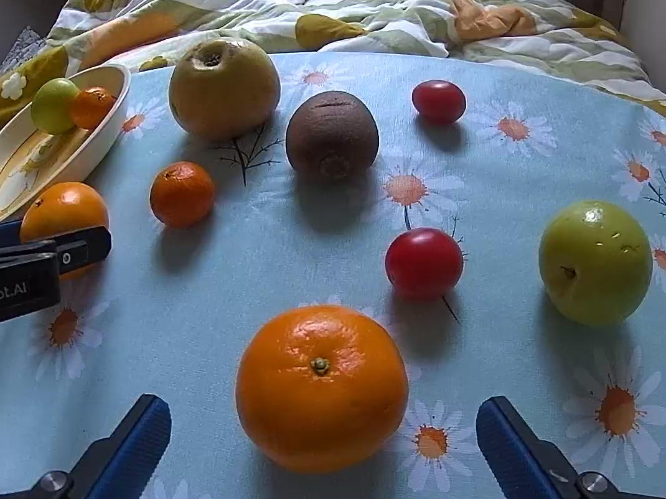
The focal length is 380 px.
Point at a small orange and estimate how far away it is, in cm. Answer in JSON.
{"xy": [320, 376], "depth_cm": 11.0}
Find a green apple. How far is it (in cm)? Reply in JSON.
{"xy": [594, 256], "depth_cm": 11.5}
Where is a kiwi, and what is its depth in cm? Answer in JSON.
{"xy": [331, 138], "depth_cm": 17.5}
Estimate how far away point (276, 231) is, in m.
0.192
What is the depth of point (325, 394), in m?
0.107
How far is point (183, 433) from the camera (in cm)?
15.0
